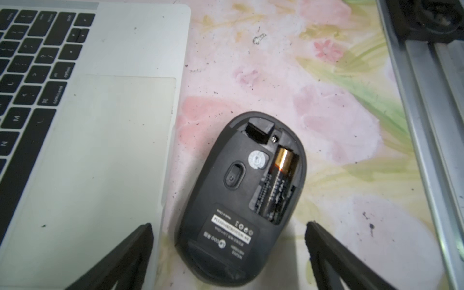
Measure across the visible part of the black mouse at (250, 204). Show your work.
Actual span ≈ 5.5 cm
Edges: (197, 179), (287, 222)
Span in the image = sqrt((287 - 197)^2 + (222 - 179)^2) = 100 px
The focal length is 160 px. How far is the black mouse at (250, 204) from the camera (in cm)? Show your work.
Distance from the camera = focal length * actual span / span in the image = 160 * 5.5 / 100 = 8.8 cm
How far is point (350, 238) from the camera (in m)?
0.111
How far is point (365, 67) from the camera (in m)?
0.159
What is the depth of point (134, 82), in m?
0.136
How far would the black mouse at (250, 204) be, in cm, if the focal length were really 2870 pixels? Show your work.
Distance from the camera = focal length * actual span / span in the image = 2870 * 5.5 / 100 = 157.8 cm
